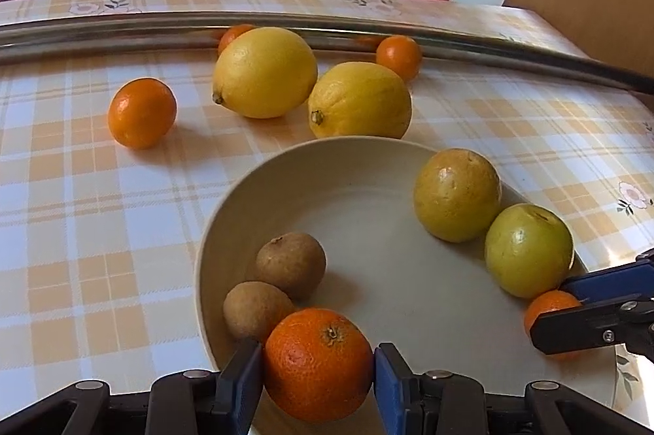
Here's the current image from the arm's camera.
**Question:** Please work out how wide the lemon near (264, 73) is. [cm] No need to be exact. Number only.
**Answer:** 6

**Question:** the orange near (318, 368) or the bowl near (420, 294) nearer to camera
**Answer:** orange

**Question:** Please work out how wide the yellowish fruit near (456, 197) is. [cm] No need to be exact. Number only.
**Answer:** 4

